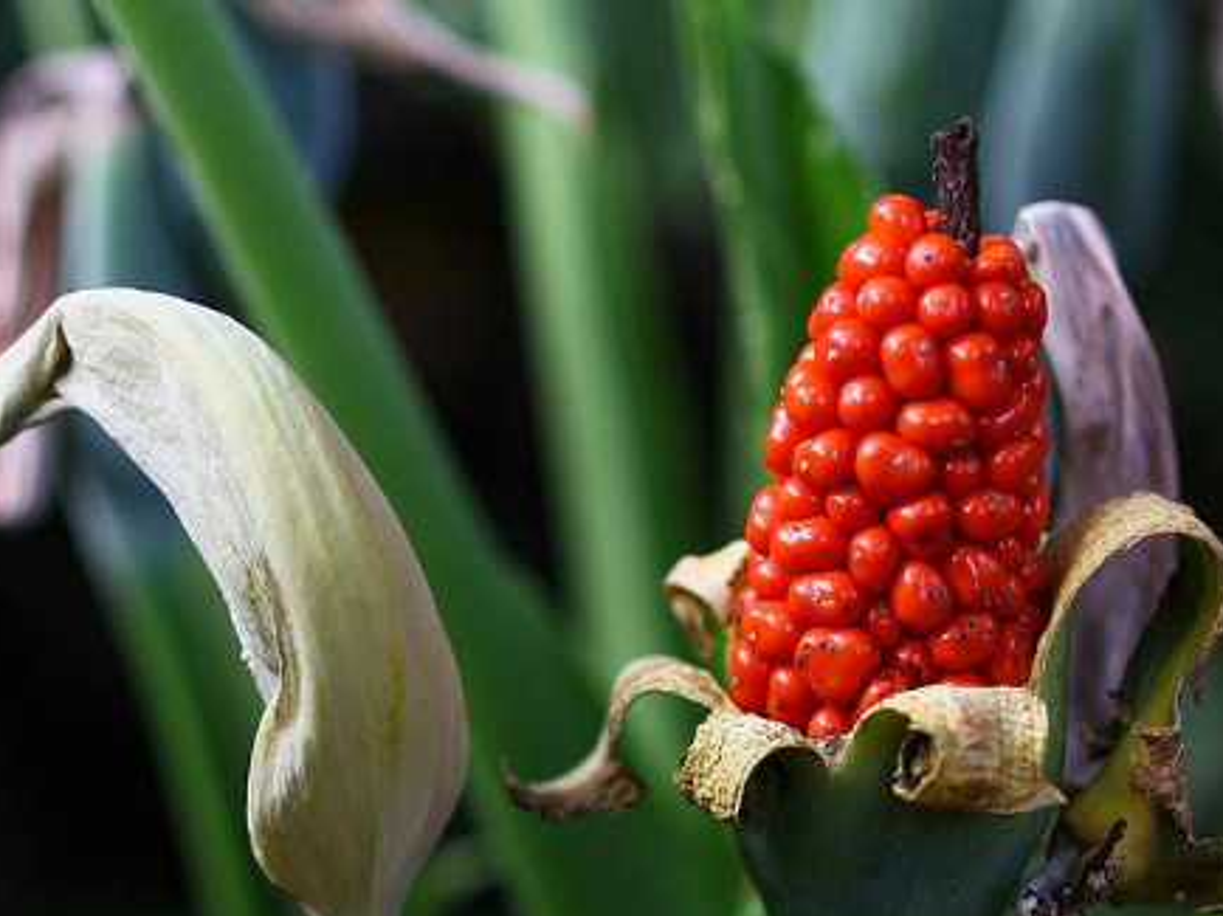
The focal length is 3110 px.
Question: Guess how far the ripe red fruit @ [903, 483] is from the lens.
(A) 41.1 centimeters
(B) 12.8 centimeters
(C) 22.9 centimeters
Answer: (A) 41.1 centimeters

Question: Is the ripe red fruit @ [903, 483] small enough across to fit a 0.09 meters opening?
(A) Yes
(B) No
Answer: (A) Yes

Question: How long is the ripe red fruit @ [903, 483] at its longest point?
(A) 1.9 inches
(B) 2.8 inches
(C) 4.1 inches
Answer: (B) 2.8 inches

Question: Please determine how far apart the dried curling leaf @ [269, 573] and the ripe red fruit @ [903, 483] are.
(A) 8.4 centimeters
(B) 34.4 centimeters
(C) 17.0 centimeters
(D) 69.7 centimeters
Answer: (A) 8.4 centimeters

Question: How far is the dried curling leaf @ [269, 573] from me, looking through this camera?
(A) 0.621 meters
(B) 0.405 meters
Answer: (B) 0.405 meters

